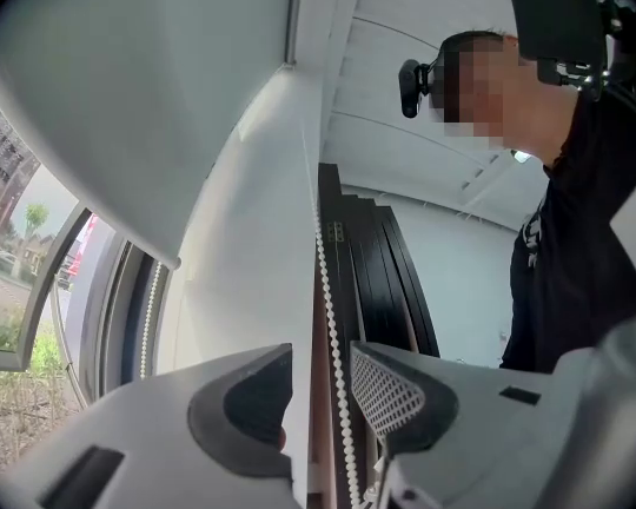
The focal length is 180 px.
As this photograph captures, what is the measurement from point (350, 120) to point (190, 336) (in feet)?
5.683

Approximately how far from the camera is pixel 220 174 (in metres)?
0.344

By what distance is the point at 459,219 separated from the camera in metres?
2.011

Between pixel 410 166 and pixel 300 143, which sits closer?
pixel 300 143

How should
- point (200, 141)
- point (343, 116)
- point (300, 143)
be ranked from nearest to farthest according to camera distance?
point (200, 141)
point (300, 143)
point (343, 116)

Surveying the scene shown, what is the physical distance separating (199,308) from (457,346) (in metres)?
1.987

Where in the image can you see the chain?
(332, 338)

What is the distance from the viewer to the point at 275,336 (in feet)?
0.789

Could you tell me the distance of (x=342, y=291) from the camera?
0.348m

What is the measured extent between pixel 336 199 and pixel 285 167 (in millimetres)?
148

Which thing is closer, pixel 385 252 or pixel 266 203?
pixel 266 203

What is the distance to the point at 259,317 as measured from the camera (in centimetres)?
24.8

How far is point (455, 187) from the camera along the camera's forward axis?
1.791m

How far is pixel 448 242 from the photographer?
1.802 m

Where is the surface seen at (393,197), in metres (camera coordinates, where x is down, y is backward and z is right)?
(-0.663, -1.919, 0.873)

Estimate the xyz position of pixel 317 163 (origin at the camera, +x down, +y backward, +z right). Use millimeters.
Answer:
(-219, -401, -1)

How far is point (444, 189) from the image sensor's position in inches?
72.00

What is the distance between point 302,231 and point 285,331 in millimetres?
173
